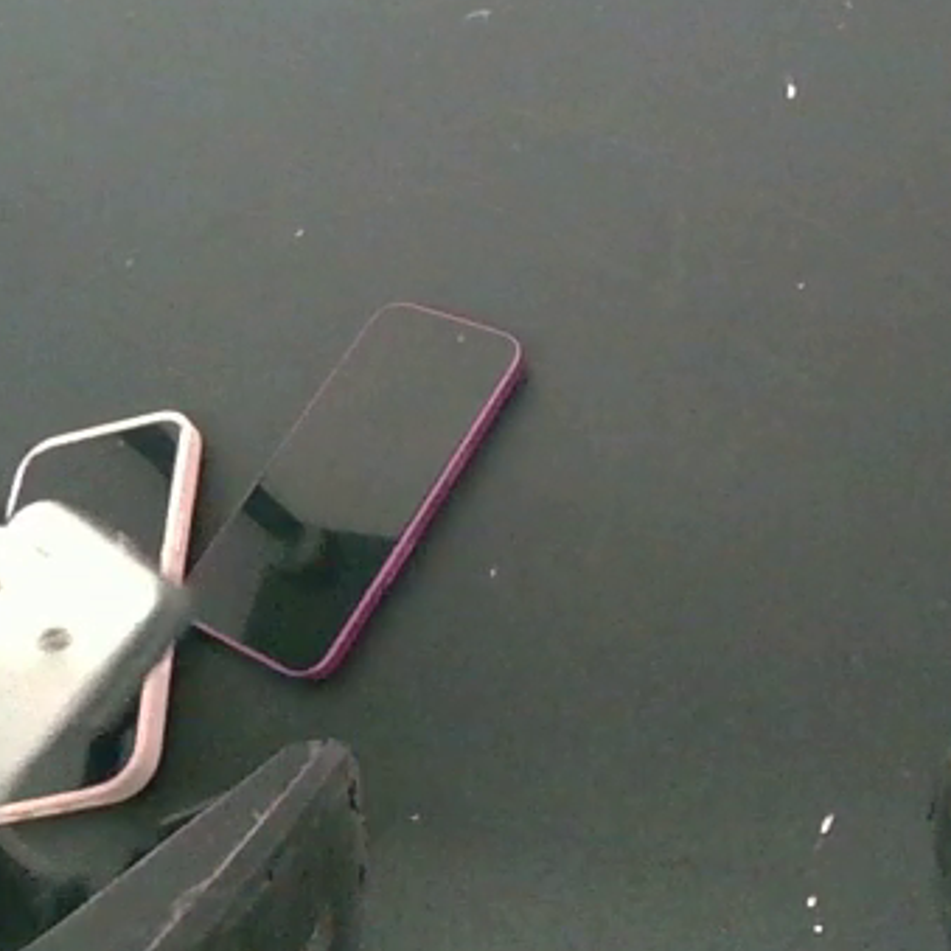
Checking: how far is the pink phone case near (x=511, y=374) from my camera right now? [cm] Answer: 41.3 centimeters.
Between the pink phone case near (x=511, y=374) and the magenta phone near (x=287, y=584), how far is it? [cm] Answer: It's about 11.0 centimeters.
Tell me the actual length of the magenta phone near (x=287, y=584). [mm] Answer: It's about 147 millimeters long.
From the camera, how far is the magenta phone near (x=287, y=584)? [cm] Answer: The depth is 38.3 centimeters.
